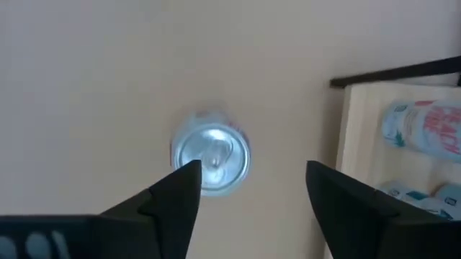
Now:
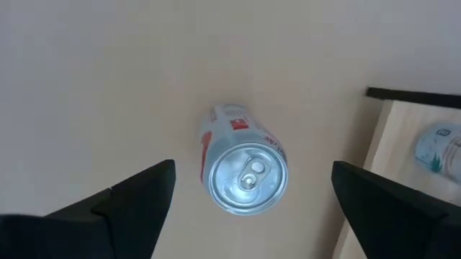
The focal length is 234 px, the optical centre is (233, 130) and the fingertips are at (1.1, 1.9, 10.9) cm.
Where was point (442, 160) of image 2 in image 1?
[403, 133]
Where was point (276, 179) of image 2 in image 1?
[239, 159]
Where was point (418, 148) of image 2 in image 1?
[383, 128]
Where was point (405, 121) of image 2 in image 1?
[366, 104]
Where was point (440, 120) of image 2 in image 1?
[397, 98]
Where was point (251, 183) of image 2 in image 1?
[215, 164]
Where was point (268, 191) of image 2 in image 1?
[233, 171]
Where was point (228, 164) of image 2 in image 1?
[192, 146]
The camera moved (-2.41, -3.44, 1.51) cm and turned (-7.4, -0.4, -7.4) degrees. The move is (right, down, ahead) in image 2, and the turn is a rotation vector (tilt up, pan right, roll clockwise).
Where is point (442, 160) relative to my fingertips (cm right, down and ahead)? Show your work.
Match in image 1: (403, 133)
Lens distortion: small
Without the rotation = (403, 133) rotated by (7.4, 0.4, 7.4) degrees = (406, 125)
Shift in x = 406 − 442 = -36 px
Pixels from centre = 406 − 233 = 173 px
Depth = (focal length × move right − pixels from centre × move ahead) / shift = (234 × (-2.41) − 173 × 1.51) / (-36) = (-563.94 − 261.23) / (-36) = -825.17 / (-36) = 22.9 cm
Right of the camera ≈ 20.8 cm
Down from the camera ≈ 3.0 cm
From the fingertips = (right, down, depth) − fingertips = (20.8, 3.0, 22.9) − (1.1, 1.9, 10.9) = (19.7, 1.1, 12.0) cm
Between the fingers? no
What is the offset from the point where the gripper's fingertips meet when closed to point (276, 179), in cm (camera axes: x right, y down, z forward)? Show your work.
Match in image 1: (239, 159)
Lens distortion: small
Without the rotation = (239, 159) rotated by (7.4, 0.4, 7.4) degrees = (239, 129)
Shift in y = 129 − 179 = -50 px
Pixels from centre = 129 − 130 = -1 px
Depth = (focal length × move down − pixels from centre × move ahead) / shift = (234 × (-3.44) − (-1) × 1.51) / (-50) = (-804.96 − (-1.51)) / (-50) = -803.45 / (-50) = 16.1 cm
Right of the camera = (x − centre x) × depth / focal length = (276 − 233) × 16.1 / 234 = 3.0 cm
Down from the camera = (y − centre y) × depth / focal length = (179 − 130) × 16.1 / 234 = 3.4 cm
From the fingertips = (right, down, depth) − fingertips = (3.0, 3.4, 16.1) − (1.1, 1.9, 10.9) = (1.9, 1.5, 5.2) cm
Between the fingers? no
